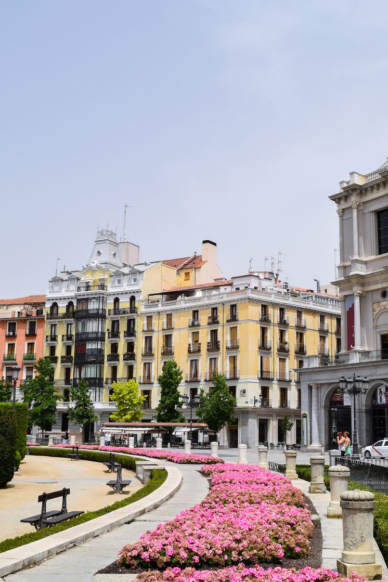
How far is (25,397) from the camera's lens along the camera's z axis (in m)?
67.0

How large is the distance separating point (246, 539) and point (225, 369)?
55222mm

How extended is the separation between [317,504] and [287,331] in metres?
50.9

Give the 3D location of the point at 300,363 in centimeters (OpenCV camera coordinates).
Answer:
(1105, 748, 6846)

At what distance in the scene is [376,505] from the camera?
13.4m

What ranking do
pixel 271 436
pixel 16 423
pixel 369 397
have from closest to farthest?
pixel 16 423 < pixel 369 397 < pixel 271 436

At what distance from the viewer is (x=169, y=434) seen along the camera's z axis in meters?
61.4

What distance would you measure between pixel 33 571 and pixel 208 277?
68.2 m

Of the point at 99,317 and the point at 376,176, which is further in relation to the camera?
the point at 99,317

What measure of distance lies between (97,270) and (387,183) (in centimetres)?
3990

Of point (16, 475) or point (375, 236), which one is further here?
point (375, 236)

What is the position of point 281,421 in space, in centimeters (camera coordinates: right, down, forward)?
(855, 1281, 6497)

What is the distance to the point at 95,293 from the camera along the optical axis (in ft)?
249

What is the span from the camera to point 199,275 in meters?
75.9

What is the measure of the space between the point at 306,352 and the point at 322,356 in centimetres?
1881

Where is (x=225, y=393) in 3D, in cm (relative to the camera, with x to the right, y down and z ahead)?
(284, 923, 5979)

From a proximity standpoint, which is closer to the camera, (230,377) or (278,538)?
(278,538)

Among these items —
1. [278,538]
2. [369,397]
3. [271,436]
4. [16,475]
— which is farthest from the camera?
[271,436]

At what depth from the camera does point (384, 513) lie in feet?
39.7

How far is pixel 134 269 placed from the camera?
75.2 metres

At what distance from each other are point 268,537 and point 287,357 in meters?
57.1

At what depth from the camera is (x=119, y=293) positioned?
74869 millimetres

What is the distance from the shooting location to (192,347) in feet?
225
